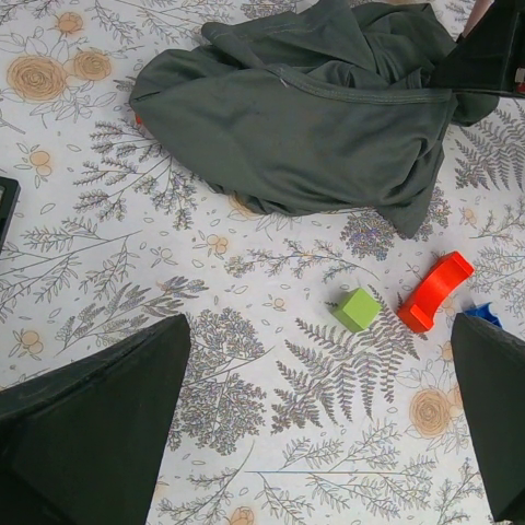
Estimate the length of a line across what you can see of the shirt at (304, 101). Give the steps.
True size ≈ 25.5 cm
Endpoints: (139, 74), (448, 125)
Size in the image = √((448 − 139)² + (125 − 74)²) = 313 px
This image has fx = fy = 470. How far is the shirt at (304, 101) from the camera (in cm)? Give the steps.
Depth = focal length × true size ÷ size in the image = 470 × 25.5 ÷ 313 = 38.3 cm
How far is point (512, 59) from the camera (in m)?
0.338
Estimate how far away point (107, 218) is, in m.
0.348
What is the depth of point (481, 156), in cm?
48.3
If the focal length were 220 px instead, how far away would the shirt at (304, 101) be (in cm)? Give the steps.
Depth = focal length × true size ÷ size in the image = 220 × 25.5 ÷ 313 = 17.9 cm
